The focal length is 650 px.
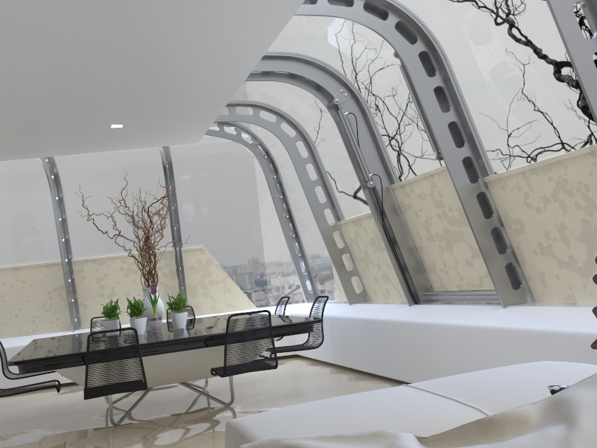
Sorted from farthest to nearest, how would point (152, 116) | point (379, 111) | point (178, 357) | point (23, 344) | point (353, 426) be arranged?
point (23, 344)
point (152, 116)
point (379, 111)
point (178, 357)
point (353, 426)

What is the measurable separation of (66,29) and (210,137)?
4.76 m

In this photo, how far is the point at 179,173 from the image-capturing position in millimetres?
9313

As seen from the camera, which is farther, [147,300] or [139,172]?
[139,172]

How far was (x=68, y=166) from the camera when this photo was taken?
9060mm

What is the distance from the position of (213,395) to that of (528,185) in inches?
157

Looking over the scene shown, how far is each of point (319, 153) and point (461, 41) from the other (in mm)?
3250

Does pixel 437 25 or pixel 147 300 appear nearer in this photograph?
pixel 437 25

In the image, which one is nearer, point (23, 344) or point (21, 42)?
point (21, 42)

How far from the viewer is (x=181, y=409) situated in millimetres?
6333

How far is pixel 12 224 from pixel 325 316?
183 inches

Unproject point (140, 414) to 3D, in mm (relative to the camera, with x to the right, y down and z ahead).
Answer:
(-1510, 1819, 6347)

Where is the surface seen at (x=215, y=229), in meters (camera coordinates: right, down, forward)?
(-1.21, 0.08, 9.54)

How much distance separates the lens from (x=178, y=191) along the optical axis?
9.38 m

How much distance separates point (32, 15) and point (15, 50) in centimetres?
62

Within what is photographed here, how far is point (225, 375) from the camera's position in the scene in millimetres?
5025

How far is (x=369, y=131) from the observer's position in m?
6.44

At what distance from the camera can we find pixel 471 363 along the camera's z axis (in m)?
5.04

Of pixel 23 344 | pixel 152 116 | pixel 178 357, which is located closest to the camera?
pixel 178 357

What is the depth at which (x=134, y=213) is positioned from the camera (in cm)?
938

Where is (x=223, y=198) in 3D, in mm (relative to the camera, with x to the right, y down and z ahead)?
(-1086, -364, 9462)

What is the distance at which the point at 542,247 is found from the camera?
474 cm

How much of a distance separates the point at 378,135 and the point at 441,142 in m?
1.47
